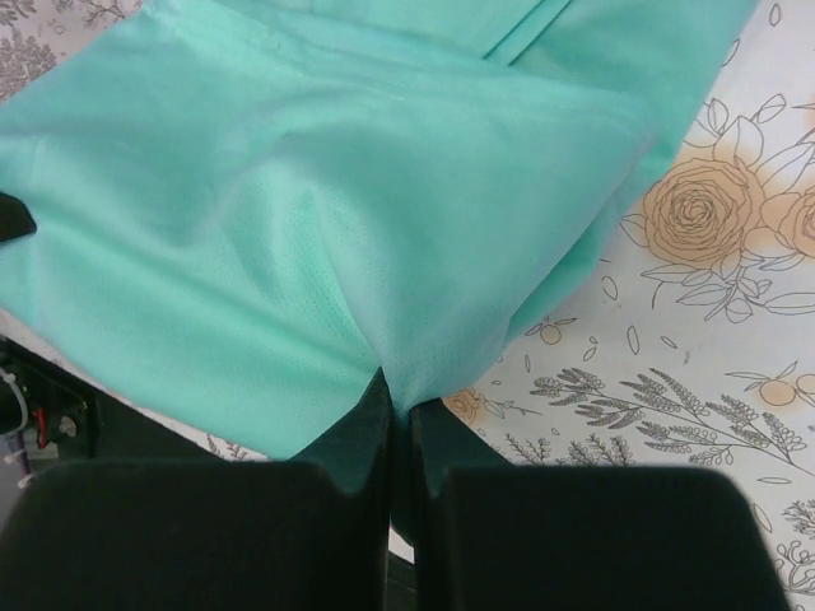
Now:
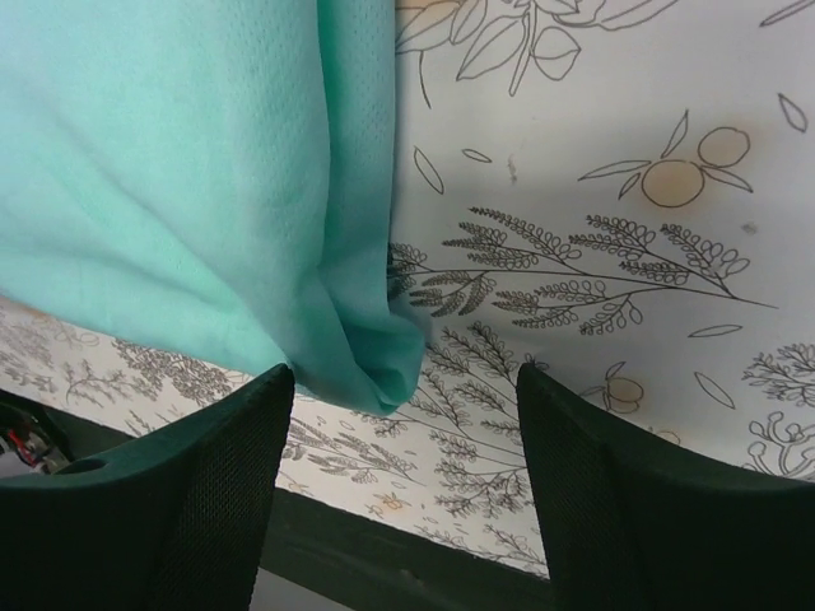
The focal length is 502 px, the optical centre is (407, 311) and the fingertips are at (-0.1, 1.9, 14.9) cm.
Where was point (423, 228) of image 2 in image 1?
[611, 369]
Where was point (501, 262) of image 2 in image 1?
[654, 404]
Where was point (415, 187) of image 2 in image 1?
[619, 345]
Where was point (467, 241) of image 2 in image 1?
[638, 385]
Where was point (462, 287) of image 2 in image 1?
[620, 411]
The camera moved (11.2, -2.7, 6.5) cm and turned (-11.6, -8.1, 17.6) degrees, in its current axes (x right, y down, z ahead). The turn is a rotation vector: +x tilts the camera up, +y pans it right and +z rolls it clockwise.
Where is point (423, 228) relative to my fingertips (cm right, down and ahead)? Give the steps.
Match in image 1: (611, 369)
Lens distortion: small
Without the rotation = (611, 369) rotated by (11.6, 8.1, -17.6) degrees = (694, 188)
Disparity in x = 694 − 423 = 271 px
Pixels from centre = 694 − 407 = 287 px
Depth = (focal length × move right − pixels from centre × move ahead) / disparity = (502 × 11.2 − 287 × 6.5) / 271 = (5622.4 − 1865.5) / 271 = 3756.9 / 271 = 13.9 cm
Right of the camera = (x − centre x) × depth / focal length = (423 − 407) × 13.9 / 502 = 0.4 cm
Down from the camera = (y − centre y) × depth / focal length = (228 − 311) × 13.9 / 502 = -2.3 cm
From the fingertips = (right, down, depth) − fingertips = (0.4, -2.3, 13.9) − (-0.1, 1.9, 14.9) = (0.5, -4.2, -1.0) cm
Between the fingers? no
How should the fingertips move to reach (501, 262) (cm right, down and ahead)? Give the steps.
Match in image 1: (654, 404)
Lens distortion: small
Without the rotation = (654, 404) rotated by (11.6, 8.1, -17.6) degrees = (751, 209)
Disparity in x = 751 − 501 = 250 px
Pixels from centre = 751 − 407 = 344 px
Depth = (focal length × move right − pixels from centre × move ahead) / disparity = (502 × 11.2 − 344 × 6.5) / 250 = (5622.4 − 2236) / 250 = 3386.4 / 250 = 13.5 cm
Right of the camera = (x − centre x) × depth / focal length = (501 − 407) × 13.5 / 502 = 2.5 cm
Down from the camera = (y − centre y) × depth / focal length = (262 − 311) × 13.5 / 502 = -1.3 cm
From the fingertips = (right, down, depth) − fingertips = (2.5, -1.3, 13.5) − (-0.1, 1.9, 14.9) = (2.6, -3.2, -1.4) cm
Between the fingers? no
